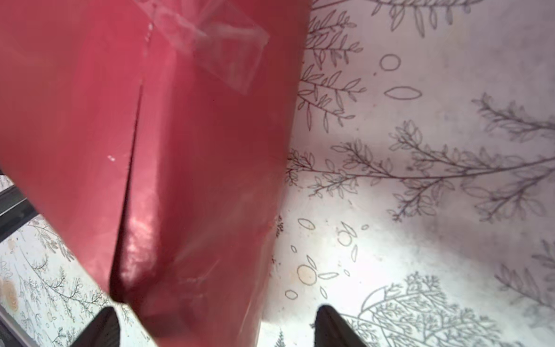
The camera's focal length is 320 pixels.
Input: Depth order question: does the spot at pixel (459, 324) come after the spot at pixel (134, 195) going away from the camera? Answer yes or no.
Output: yes
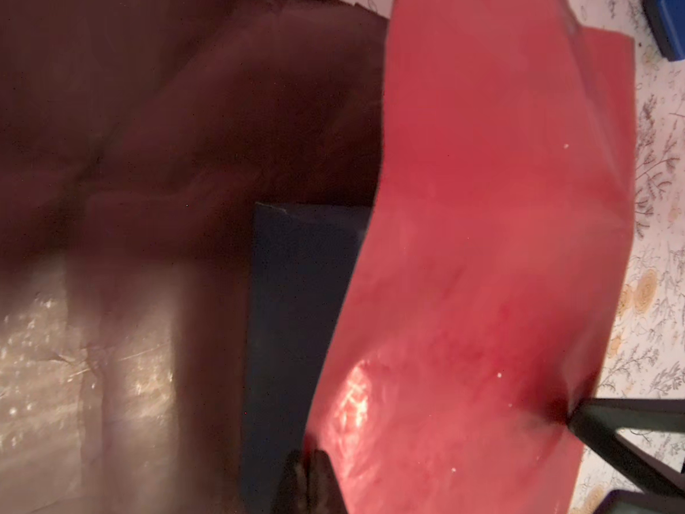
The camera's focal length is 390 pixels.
Input: Depth order question: does the spot at pixel (298, 501) come after the spot at pixel (434, 381) going away from the camera? Answer yes or no.
Output: no
